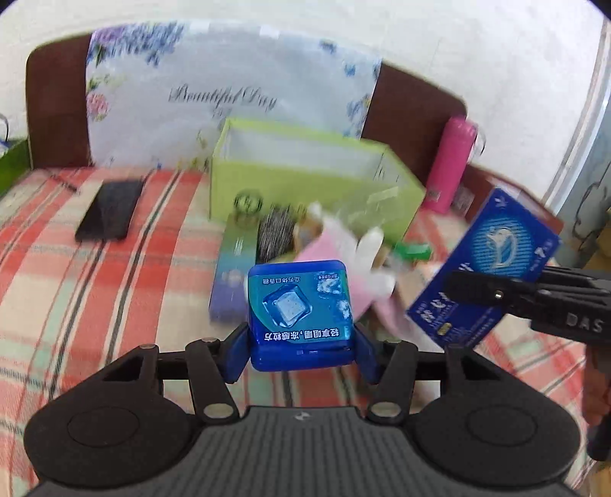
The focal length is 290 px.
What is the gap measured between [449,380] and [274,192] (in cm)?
29.0

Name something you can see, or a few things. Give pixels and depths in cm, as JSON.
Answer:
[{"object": "pink pouch", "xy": [332, 243], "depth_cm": 22.3}, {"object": "black phone", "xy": [109, 208], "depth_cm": 30.7}, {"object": "blue gum tin", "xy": [300, 314], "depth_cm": 13.3}, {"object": "tall gradient box", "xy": [235, 268], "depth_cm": 26.9}, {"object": "open green storage box", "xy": [313, 180], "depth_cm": 31.9}]

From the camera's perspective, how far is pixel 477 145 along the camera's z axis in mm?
515

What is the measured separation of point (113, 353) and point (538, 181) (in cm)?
100.4

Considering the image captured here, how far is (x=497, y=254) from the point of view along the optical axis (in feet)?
0.52

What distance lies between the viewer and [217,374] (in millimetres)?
77

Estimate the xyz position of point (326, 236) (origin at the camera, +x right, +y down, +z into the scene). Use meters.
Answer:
(0.019, -0.017, 0.220)

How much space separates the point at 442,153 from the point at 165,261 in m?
0.49

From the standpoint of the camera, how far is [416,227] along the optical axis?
45.0 cm

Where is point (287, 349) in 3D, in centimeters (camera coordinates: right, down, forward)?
(-0.6, 4.2, 12.7)

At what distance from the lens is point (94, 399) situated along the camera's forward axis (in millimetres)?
53

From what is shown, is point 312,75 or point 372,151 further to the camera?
point 372,151

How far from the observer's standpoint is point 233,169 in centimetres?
29.7

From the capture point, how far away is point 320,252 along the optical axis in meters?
0.21

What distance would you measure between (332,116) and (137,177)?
1.095 ft

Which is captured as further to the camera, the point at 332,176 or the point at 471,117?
the point at 471,117

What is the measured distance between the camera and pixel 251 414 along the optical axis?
5.8 cm

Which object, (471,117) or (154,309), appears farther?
(471,117)
